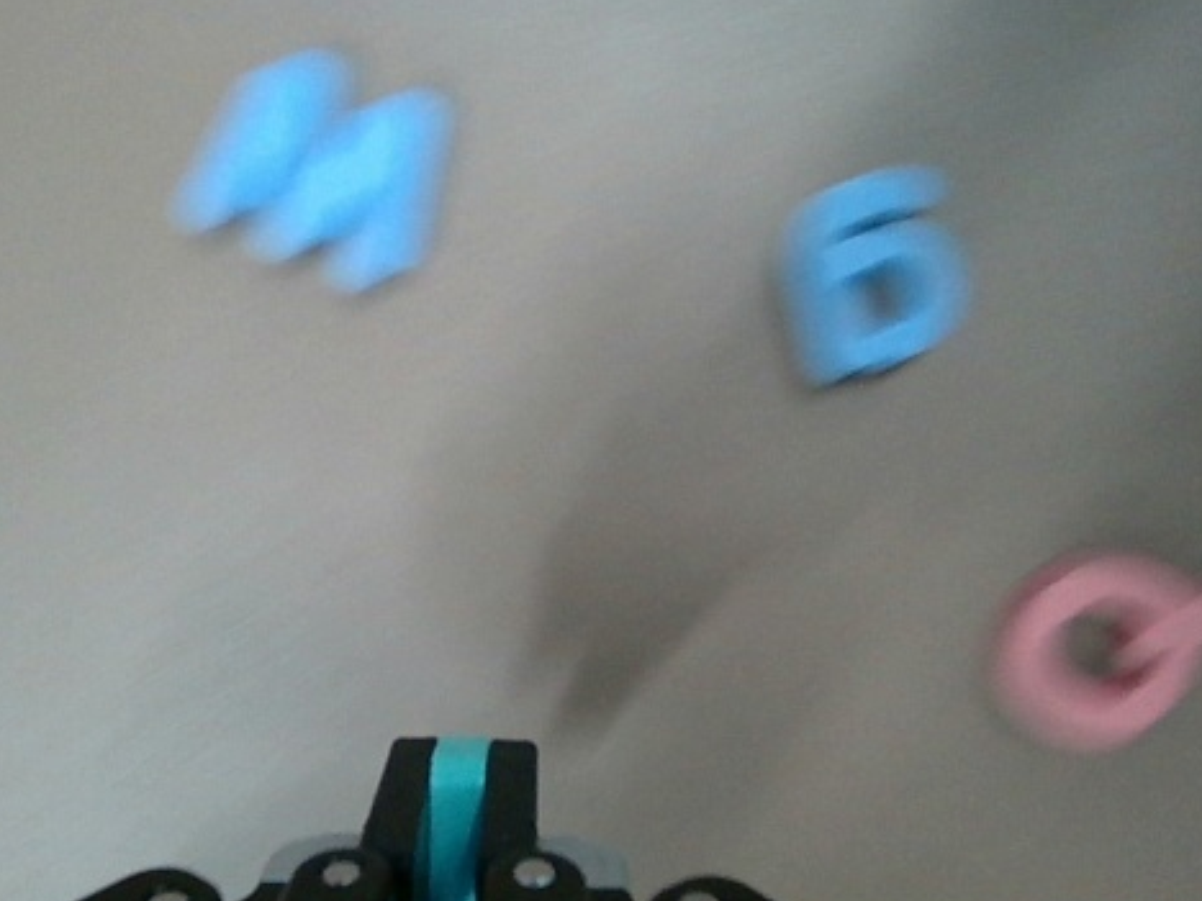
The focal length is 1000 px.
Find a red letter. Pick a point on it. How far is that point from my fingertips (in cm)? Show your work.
Where the fingertips would meet: pixel (462, 828), depth ≈ 16.4 cm
Red letter: pixel (1103, 648), depth ≈ 17.8 cm
Ahead = object depth - fingertip depth = 17.8 - 16.4 = 1.4 cm
Right of the fingertips ≈ 11.5 cm
Down from the fingertips ≈ -2.7 cm
Total distance = √(ahead² + right² + down²) = √(1.4² + 11.5² + (-2.7)²) = 11.9 cm
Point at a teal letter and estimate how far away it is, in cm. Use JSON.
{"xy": [445, 848], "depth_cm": 13.7}
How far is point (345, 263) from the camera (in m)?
0.176
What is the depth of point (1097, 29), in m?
0.167
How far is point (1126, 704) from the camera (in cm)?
17.5
